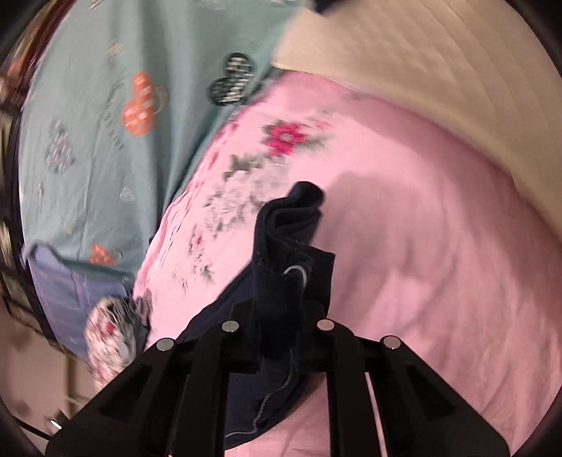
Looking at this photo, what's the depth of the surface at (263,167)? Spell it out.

three hundred thirty-six millimetres

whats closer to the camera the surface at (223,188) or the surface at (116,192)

the surface at (223,188)

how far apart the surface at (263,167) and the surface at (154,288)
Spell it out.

five hundred thirty-two millimetres

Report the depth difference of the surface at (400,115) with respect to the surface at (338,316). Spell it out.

twenty-five millimetres

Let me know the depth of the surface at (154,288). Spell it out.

five hundred ninety millimetres

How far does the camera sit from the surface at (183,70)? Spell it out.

three hundred sixty-two millimetres

